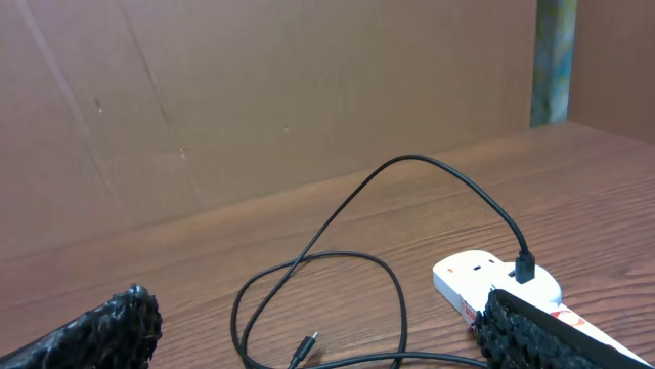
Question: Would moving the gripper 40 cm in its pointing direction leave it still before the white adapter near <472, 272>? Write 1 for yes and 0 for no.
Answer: 0

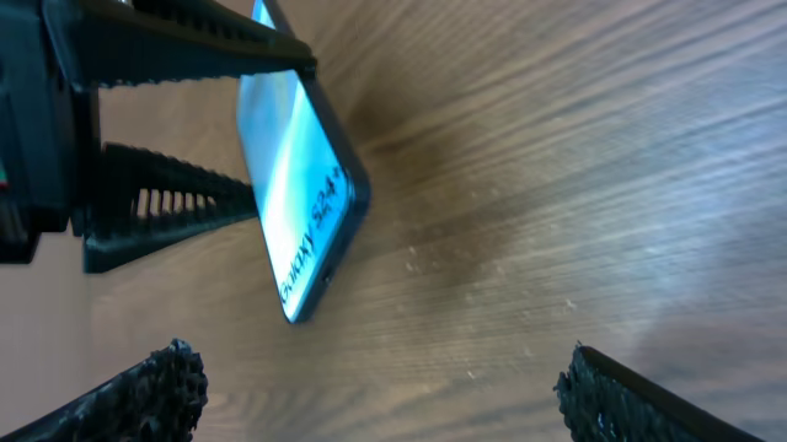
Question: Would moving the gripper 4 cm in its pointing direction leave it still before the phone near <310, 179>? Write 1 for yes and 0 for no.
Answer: 1

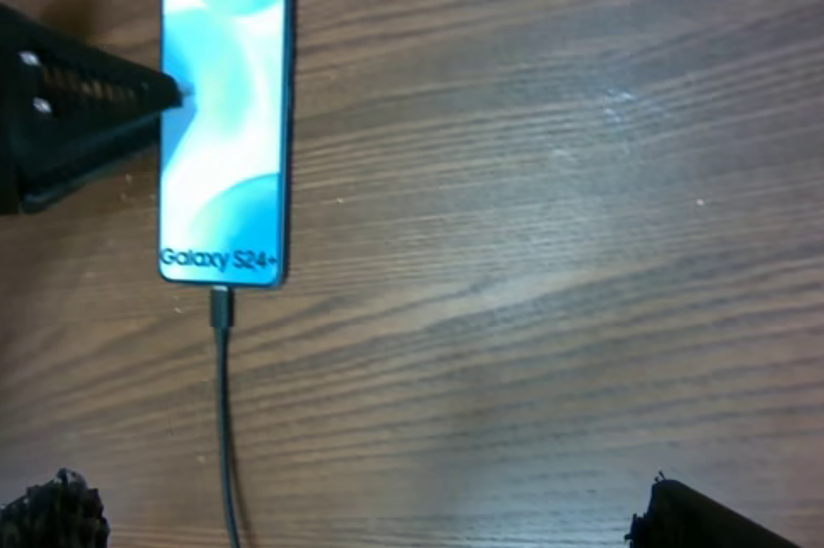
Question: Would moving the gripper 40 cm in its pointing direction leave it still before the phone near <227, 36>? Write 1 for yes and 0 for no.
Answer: 0

